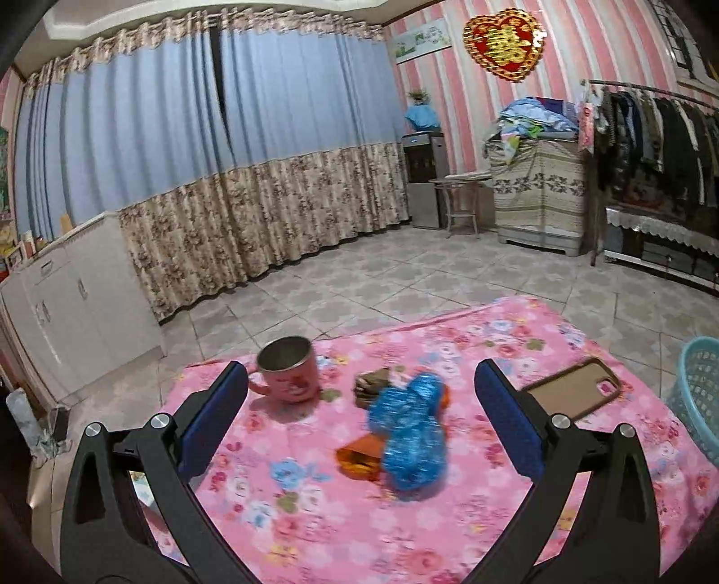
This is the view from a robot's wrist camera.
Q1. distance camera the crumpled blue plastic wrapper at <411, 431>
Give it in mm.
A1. 242 mm

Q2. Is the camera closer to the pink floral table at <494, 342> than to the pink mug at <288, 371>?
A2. no

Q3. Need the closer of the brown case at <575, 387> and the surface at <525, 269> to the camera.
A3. the brown case at <575, 387>

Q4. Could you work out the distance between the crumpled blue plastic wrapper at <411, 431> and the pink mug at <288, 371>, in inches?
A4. 6.2 in

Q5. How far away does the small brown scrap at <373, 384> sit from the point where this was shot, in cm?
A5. 31.9 cm

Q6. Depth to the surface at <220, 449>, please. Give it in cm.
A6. 27.7 cm

